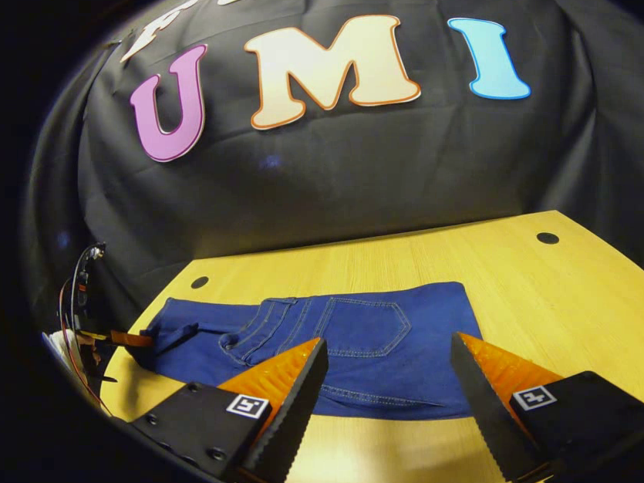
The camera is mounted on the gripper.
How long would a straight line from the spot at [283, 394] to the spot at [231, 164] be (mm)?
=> Approx. 577 mm
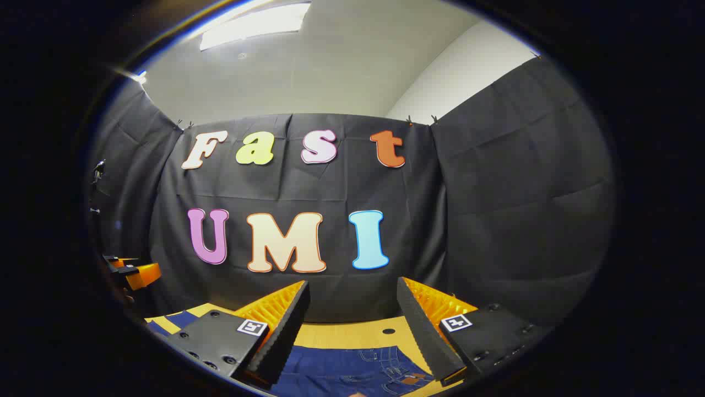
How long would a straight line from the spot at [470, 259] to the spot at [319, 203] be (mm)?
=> Approx. 822 mm
